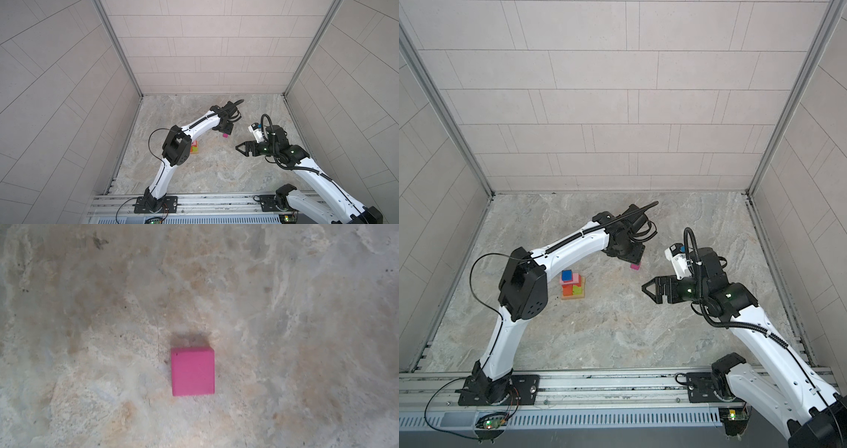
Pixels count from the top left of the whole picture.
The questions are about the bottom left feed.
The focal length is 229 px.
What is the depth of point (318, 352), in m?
0.178
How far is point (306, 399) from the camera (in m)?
0.184
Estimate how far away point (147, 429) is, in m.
0.178
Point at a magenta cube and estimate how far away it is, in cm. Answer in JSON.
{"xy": [193, 372], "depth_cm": 15.6}
